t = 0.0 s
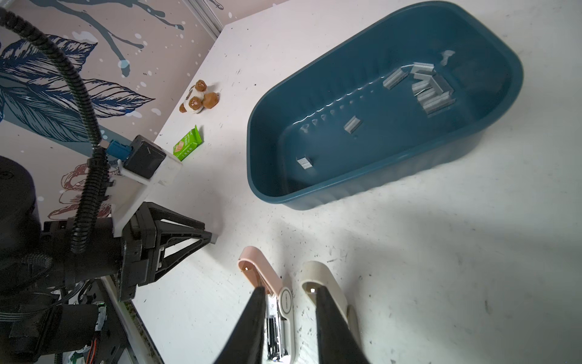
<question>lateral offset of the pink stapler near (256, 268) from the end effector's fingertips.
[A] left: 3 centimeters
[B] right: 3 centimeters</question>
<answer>[A]</answer>
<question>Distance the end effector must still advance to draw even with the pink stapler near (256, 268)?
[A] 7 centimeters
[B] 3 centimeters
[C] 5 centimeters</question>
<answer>[A]</answer>
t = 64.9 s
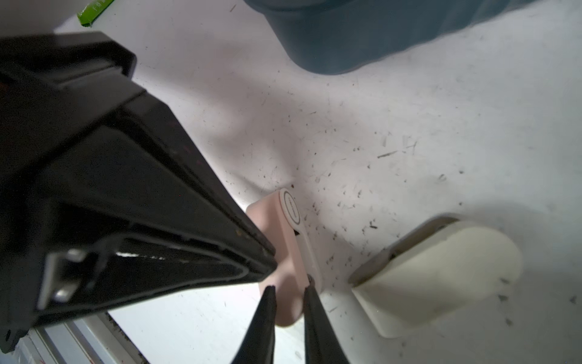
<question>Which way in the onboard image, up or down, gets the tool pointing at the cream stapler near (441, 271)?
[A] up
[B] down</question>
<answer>[A]</answer>
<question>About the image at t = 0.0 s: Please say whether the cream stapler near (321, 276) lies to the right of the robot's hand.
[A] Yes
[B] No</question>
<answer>[A]</answer>
